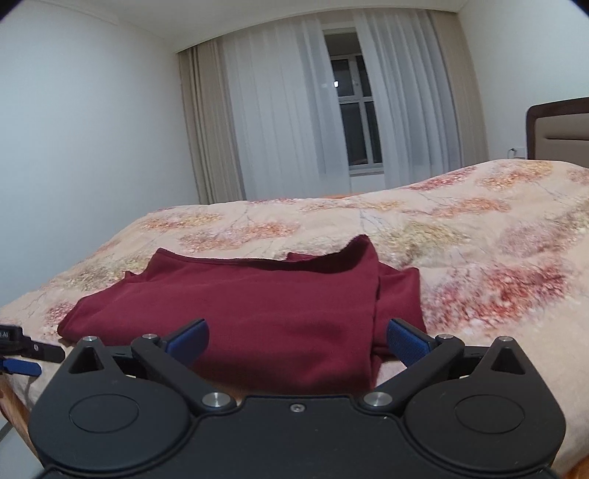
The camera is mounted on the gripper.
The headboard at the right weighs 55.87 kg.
Is the distance from the camera to pixel (435, 216) greater than the distance to pixel (418, 75)? Answer yes or no.

No.

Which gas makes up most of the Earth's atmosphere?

Nitrogen makes up most of the Earth's atmosphere.

Estimate the real-world distance between pixel (165, 139) and the bedspread at (478, 228). (Unit: metres)

2.78m.

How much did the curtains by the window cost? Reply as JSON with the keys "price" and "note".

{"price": null, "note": "The photo doesn't show what the curtains cost, so I can't tell."}

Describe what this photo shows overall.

A black gripper with blue pads reaches over a bed with a pale, floral-patterned cover, where a dark red piece of fabric lies in a loose heap. Behind the bed is a window with light curtains, set between plain pale walls. Part of a headboard shows at the right edge.

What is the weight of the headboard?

The headboard weighs 55.87 kg.

Find the depth of pixel (186, 96). (Unit: metres)

2.62m.

The bedspread at (478, 228) or pixel (411, 102), farther from camera?

Pixel (411, 102).

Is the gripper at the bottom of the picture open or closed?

It is open.

